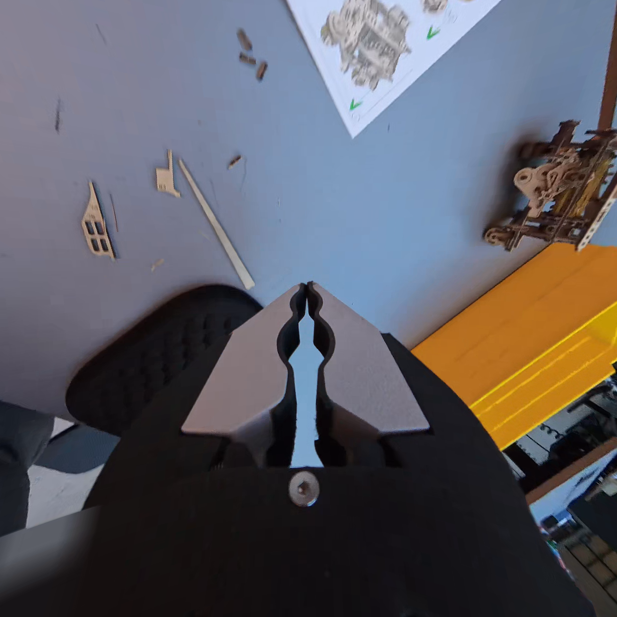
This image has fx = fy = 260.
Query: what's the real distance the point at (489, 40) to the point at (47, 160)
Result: 305 millimetres.
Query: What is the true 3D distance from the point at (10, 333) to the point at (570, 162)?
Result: 449 millimetres.
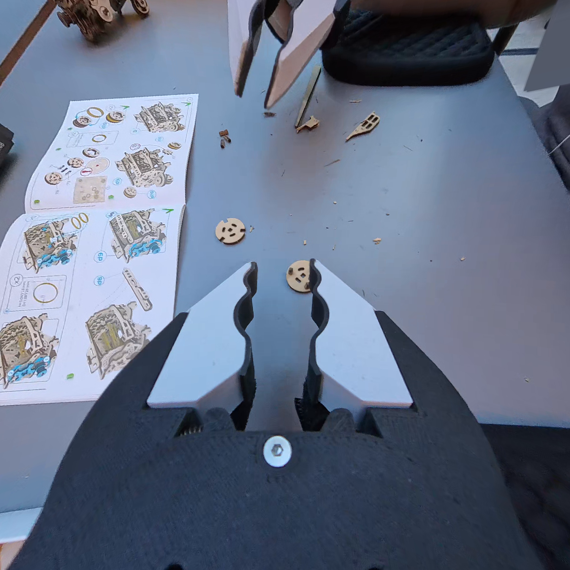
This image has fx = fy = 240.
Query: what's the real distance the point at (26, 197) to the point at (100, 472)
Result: 277 millimetres.
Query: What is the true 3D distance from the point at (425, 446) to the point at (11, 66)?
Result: 540 millimetres.
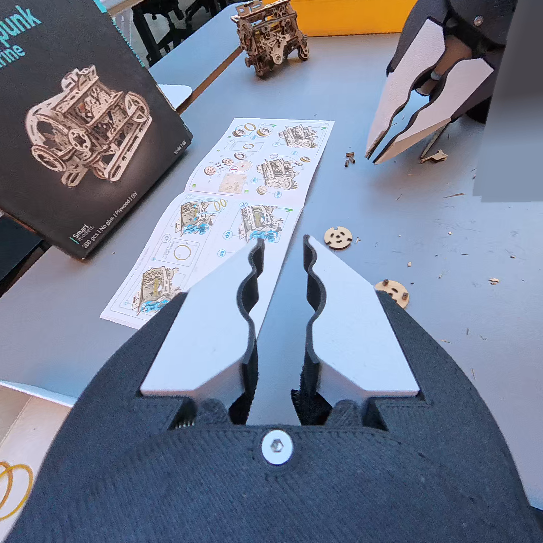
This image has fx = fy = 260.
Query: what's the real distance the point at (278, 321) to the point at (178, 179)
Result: 220 millimetres.
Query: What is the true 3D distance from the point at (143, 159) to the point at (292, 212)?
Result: 179 millimetres.
